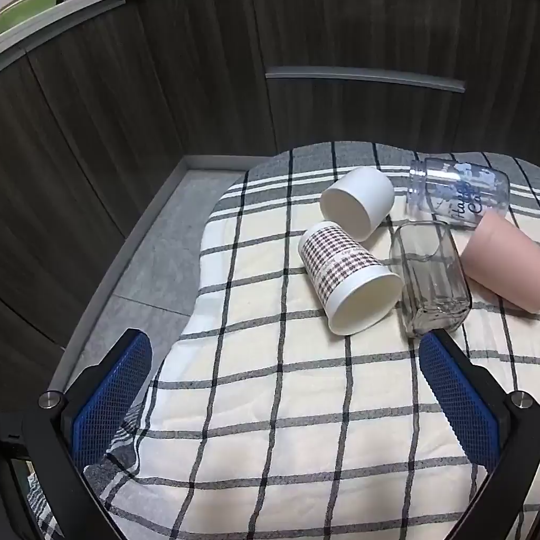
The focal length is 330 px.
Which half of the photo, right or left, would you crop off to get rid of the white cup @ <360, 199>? right
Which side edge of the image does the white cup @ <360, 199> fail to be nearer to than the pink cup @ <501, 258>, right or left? right
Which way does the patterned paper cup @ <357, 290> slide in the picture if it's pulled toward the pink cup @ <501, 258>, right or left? right
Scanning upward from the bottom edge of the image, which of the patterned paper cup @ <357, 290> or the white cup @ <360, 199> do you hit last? the white cup
